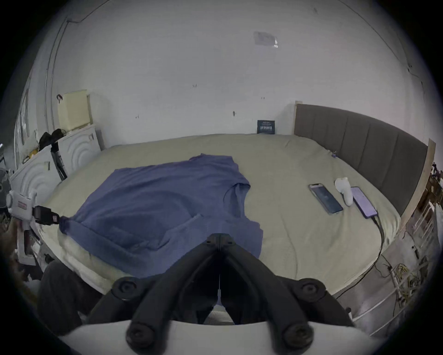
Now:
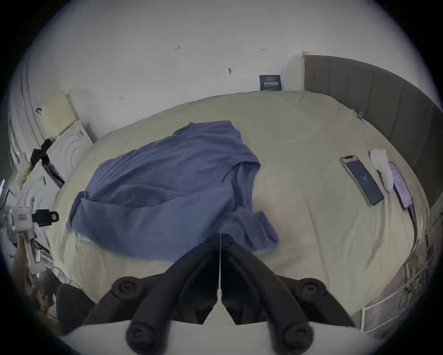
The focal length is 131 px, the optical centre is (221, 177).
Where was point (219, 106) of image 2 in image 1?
[223, 144]
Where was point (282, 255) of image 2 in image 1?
[262, 235]
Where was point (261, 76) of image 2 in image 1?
[258, 121]
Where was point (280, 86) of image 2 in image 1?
[273, 130]
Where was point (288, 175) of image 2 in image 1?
[268, 193]
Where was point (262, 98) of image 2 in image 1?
[257, 141]
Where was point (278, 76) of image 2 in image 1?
[273, 122]
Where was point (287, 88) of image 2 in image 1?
[279, 132]
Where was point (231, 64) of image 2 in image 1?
[235, 108]
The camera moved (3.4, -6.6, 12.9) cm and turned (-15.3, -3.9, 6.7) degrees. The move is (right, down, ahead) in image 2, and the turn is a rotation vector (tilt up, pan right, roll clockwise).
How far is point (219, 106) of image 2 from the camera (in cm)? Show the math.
Same point in image 1: (223, 144)
Lens distortion: too large to triangulate
Estimated depth ≈ 61.8 cm
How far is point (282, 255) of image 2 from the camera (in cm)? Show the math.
Same point in image 1: (262, 235)
Lens distortion: too large to triangulate
Estimated depth ≈ 15.0 cm
